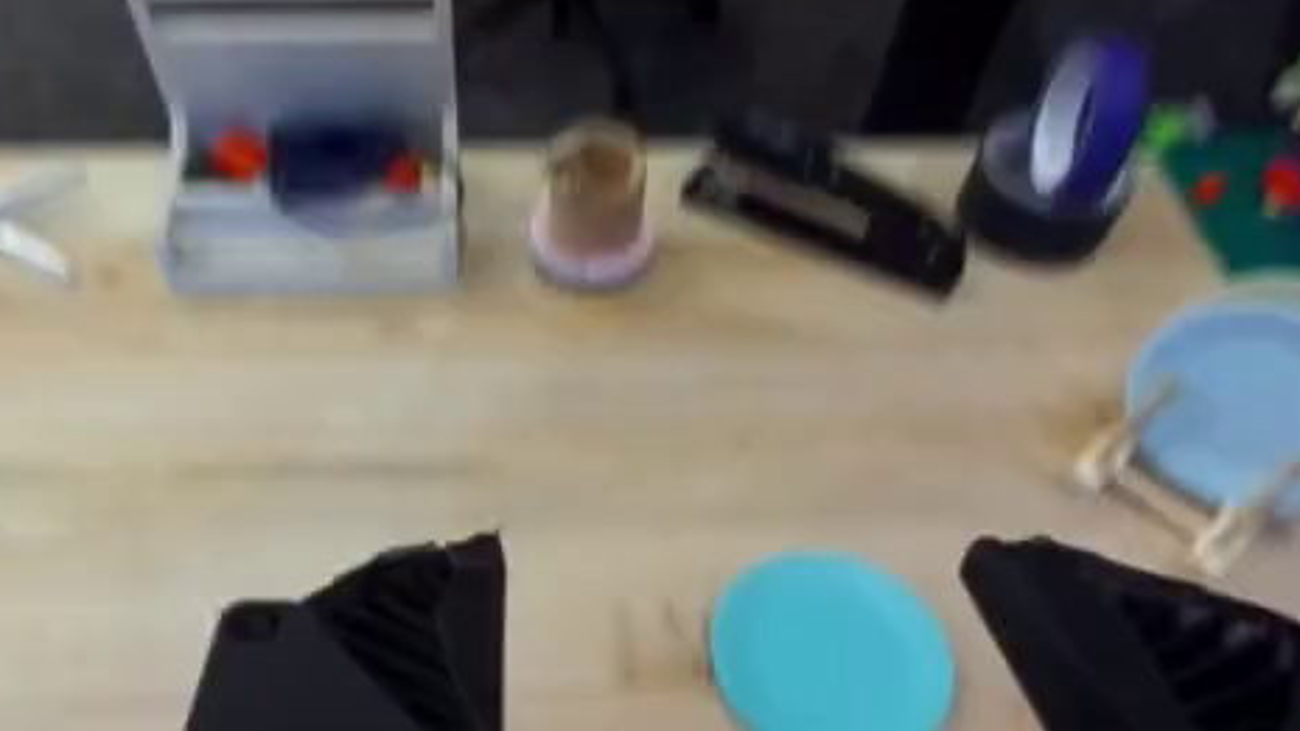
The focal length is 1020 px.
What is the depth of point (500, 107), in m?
2.12
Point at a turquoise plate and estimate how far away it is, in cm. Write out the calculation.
Position in the image: (830, 659)
Opposite edges: (710, 663), (953, 663)
Size in the image = 953 - 710 = 243 px
Real size ≈ 11.6 cm
Depth = focal length · real size / size in the image = 1020 · 11.6 / 243 = 48.7 cm
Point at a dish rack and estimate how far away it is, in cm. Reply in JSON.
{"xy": [1228, 539], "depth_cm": 51.9}
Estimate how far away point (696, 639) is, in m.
0.51
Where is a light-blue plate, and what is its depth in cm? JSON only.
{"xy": [1264, 396], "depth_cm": 49.0}
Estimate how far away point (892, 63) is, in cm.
159.7
